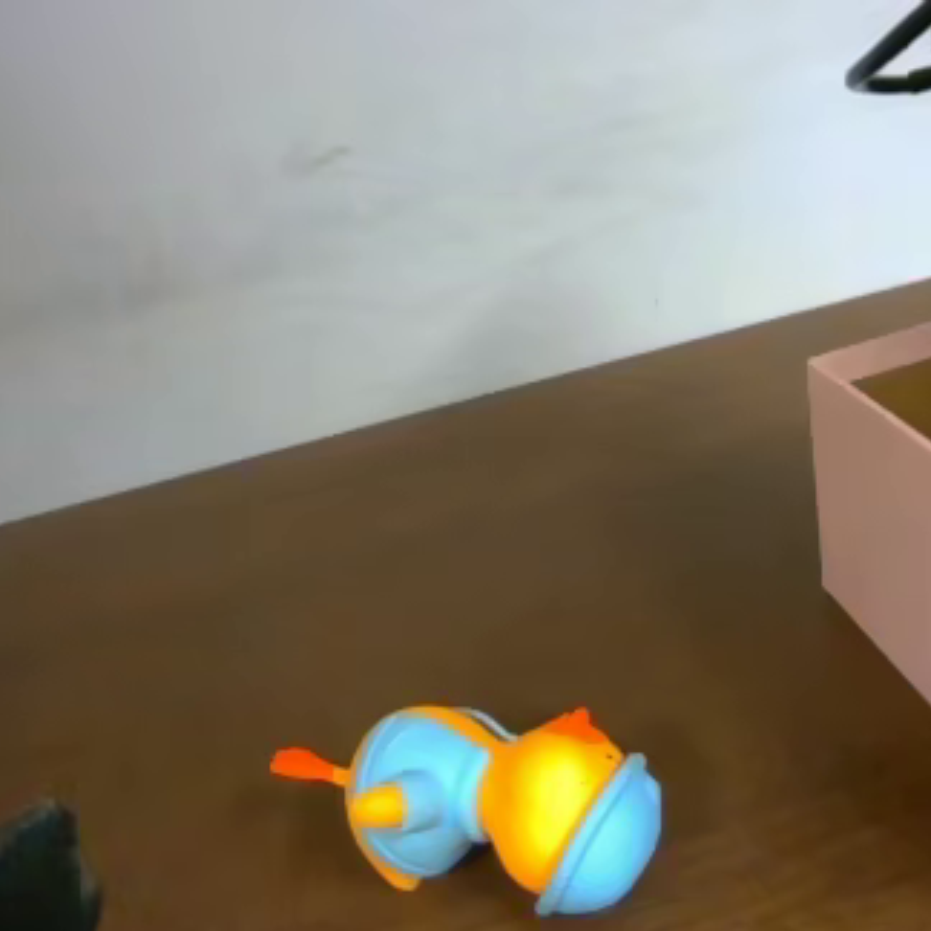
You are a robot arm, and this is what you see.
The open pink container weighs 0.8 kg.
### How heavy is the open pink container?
The open pink container weighs 0.8 kg.

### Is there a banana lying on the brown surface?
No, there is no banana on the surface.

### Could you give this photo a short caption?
Toy lying on a brown tabletop

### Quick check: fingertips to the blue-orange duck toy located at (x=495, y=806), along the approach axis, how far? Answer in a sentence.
Projected onto the approach axis, the distance from the fingertips to the blue-orange duck toy located at (x=495, y=806) comes to 13.6 cm.

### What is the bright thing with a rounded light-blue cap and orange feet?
A toy duck

